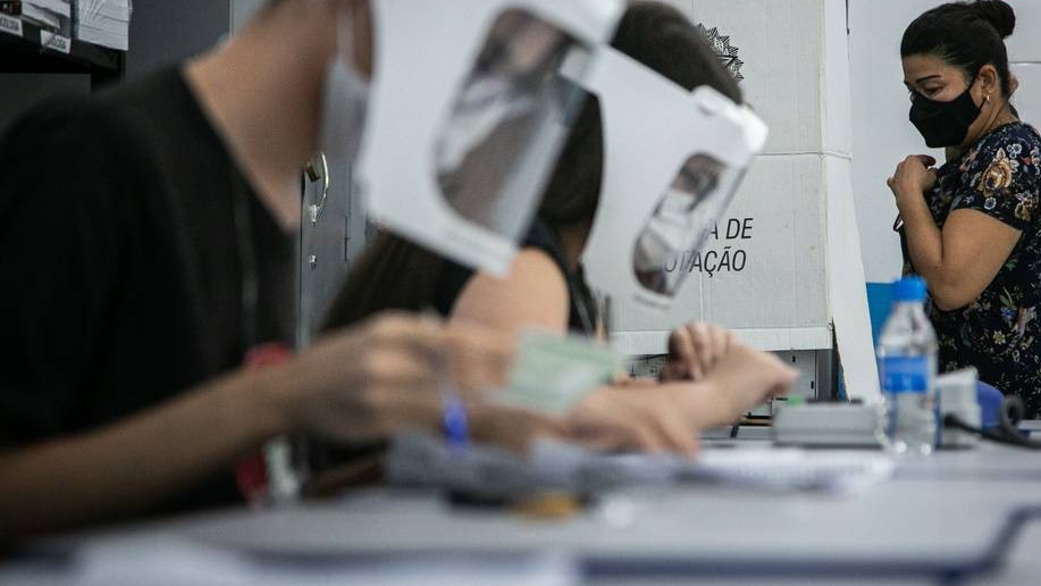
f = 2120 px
I'm wondering whether the white plastic water bottle seen at <907, 374> is less wide than 4.3 centimeters. Answer yes or no. no
I'm curious how long the white plastic water bottle seen at <907, 374> is. [centimeters] 22 centimeters
Depth estimate for the white protective mask seen at <343, 100>, please. [centimeters] 192 centimeters
Figure out whether the woman with hair bun or the white plastic water bottle seen at <907, 374> is nearer the camera. the white plastic water bottle
Depth of the cardboard voting booth from the viewer? [centimeters] 394 centimeters
